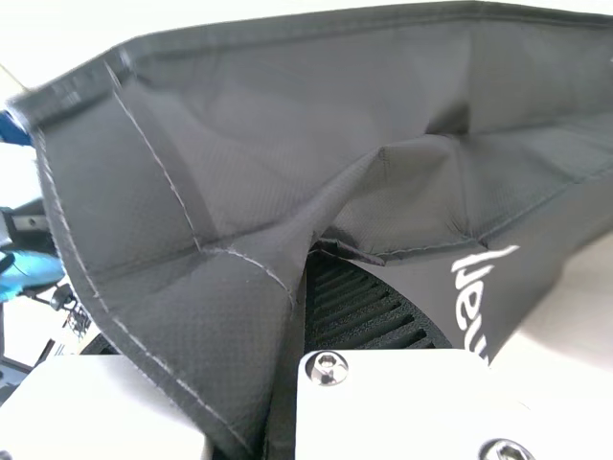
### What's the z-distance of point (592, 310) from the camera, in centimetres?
34.4 centimetres

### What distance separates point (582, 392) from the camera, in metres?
0.322 metres

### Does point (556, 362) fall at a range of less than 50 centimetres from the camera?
yep

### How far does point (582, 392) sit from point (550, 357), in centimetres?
4.0 centimetres

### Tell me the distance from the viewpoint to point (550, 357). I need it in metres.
0.356 metres

